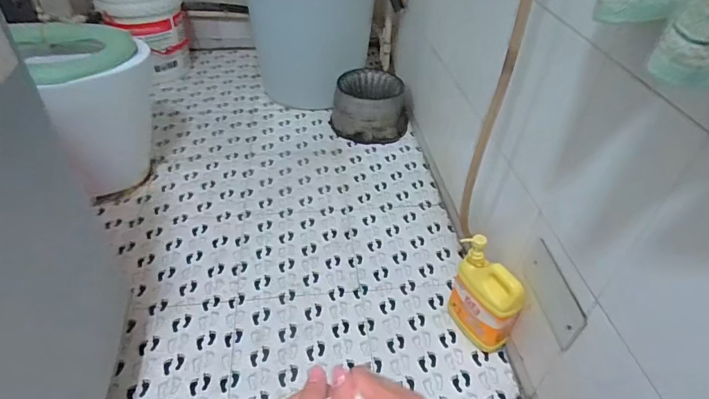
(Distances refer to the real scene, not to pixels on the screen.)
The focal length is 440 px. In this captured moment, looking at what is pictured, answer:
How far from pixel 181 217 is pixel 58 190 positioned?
0.643 meters

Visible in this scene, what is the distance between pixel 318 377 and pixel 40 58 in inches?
50.90

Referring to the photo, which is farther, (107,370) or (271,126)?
(271,126)

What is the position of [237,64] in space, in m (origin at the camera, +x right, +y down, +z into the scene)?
(-0.541, -0.625, 2.045)

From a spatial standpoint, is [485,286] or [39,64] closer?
[485,286]

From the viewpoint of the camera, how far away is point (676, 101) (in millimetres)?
509

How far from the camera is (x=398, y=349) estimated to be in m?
0.994

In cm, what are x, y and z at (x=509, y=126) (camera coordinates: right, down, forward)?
(31.8, -15.0, 90.3)

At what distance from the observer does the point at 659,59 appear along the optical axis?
365 mm

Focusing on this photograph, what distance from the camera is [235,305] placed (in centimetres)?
106.6

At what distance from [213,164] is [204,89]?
0.528 metres

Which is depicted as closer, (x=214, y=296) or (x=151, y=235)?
(x=214, y=296)

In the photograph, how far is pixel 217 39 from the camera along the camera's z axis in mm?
2044

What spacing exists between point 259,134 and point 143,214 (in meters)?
0.513

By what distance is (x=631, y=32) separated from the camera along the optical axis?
564 mm

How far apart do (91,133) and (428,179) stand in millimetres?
998

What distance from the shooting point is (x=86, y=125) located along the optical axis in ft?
3.826

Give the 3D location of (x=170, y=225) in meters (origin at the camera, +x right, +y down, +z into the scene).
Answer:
(-0.522, 0.074, 1.252)

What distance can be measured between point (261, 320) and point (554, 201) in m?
0.688

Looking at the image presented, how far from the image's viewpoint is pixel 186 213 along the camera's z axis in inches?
50.77

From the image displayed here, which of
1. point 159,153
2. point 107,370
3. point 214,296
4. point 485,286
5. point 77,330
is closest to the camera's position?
point 77,330

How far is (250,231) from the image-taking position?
1.252 m

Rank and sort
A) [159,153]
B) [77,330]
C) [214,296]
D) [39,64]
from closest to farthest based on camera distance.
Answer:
[77,330]
[214,296]
[39,64]
[159,153]
